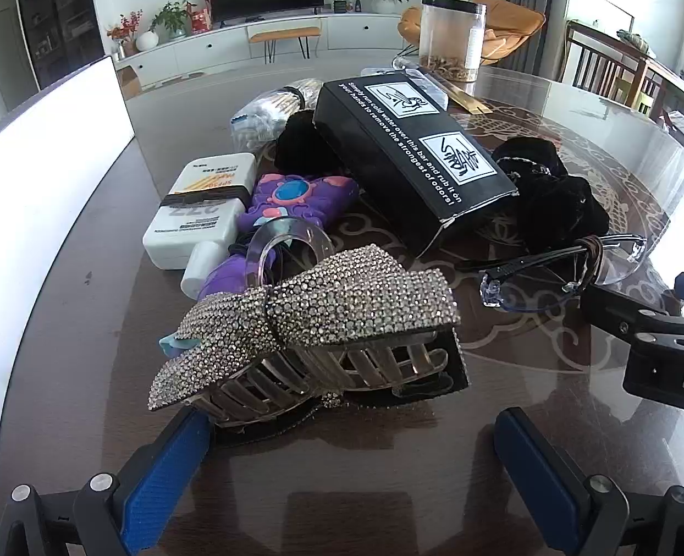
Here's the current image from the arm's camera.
For this image, determine the depth of the table near (359,510). 9 centimetres
For this image, determine the depth of the hair clip near (313,324). 7 centimetres
For this image, determine the depth of the white bottle near (205,207). 16 centimetres
For this image, determine the depth of the purple toy near (292,202). 16 centimetres
For this image, determine the depth of point (334,490). 9 centimetres
For this image, determine the depth of point (318,481). 10 centimetres
What is the range offset of the black box near (413,153) behind point (461,480)? 5 centimetres
